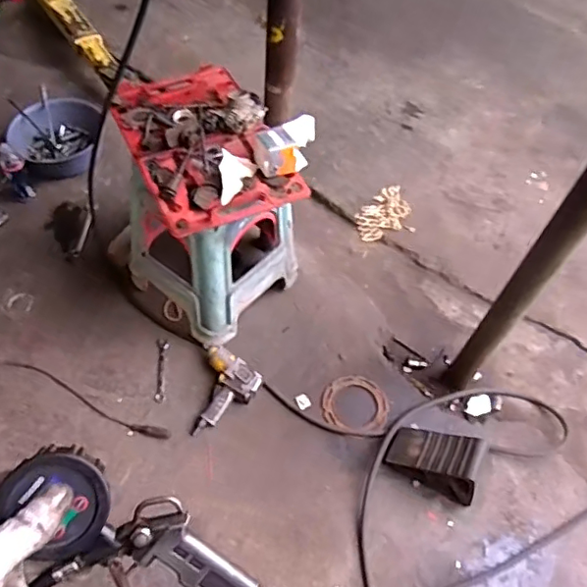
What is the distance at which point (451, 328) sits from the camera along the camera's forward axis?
1.863 metres

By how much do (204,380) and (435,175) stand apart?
1292 millimetres

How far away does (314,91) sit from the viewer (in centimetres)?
255.6

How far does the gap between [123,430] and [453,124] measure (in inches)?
74.46

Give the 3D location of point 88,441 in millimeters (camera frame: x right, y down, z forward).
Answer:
(-566, 408, 1533)

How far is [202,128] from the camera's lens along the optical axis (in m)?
1.352

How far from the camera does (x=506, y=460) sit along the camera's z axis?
1.589 meters

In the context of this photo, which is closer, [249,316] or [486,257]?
[249,316]

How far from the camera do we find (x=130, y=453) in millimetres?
1511

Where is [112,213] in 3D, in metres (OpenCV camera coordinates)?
(-0.659, -0.291, 2.020)

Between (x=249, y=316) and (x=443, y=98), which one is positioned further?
(x=443, y=98)

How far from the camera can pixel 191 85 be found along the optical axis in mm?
1497

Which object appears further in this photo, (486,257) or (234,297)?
(486,257)

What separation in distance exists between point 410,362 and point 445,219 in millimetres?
652

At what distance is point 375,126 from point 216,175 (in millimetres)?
1353

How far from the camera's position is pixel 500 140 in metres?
2.527

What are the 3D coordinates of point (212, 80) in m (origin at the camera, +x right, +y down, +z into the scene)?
(-0.220, -0.576, 1.504)

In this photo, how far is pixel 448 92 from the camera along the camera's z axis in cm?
261.5

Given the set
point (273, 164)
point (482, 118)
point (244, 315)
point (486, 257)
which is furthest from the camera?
point (482, 118)

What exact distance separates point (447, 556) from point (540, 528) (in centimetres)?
27.0

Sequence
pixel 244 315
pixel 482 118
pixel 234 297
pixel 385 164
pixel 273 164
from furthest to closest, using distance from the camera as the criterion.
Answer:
pixel 482 118 > pixel 385 164 > pixel 244 315 > pixel 234 297 > pixel 273 164

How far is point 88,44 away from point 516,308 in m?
2.097

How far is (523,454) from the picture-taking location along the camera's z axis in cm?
160.0
